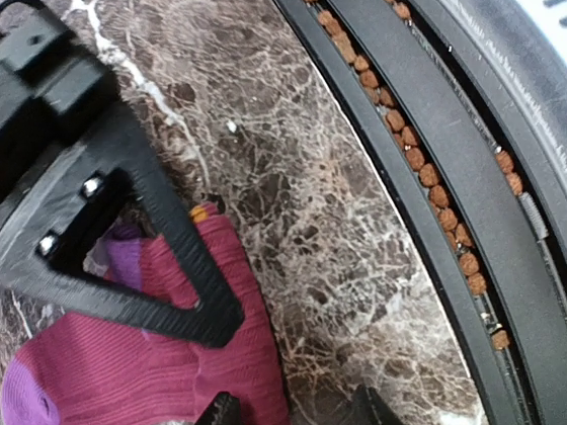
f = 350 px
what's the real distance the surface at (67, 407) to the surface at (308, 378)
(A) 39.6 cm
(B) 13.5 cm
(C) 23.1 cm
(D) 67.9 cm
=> B
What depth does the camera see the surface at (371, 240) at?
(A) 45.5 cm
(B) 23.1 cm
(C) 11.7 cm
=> C
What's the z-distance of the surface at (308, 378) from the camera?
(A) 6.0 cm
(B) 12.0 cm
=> B
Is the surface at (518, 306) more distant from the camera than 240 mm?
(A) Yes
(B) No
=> B
